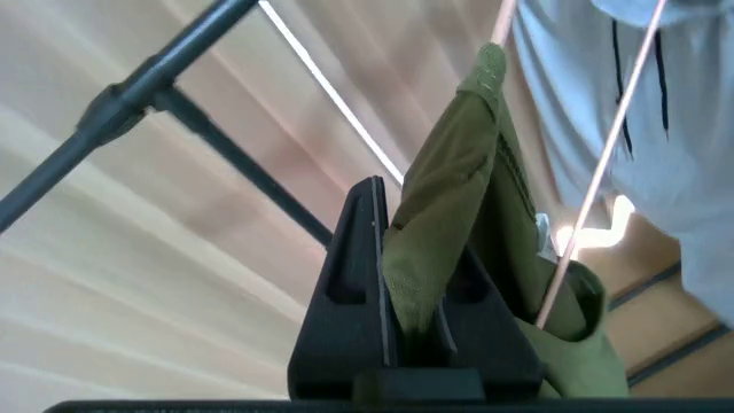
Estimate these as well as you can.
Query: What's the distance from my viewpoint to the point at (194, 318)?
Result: Roughly 0.891 m
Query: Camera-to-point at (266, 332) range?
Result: Roughly 1.002 m
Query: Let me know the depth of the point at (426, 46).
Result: Roughly 0.638 m
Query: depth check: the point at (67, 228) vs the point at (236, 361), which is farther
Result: The point at (236, 361)
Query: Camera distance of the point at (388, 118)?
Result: Roughly 0.678 m
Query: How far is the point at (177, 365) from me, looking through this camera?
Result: Roughly 0.977 m
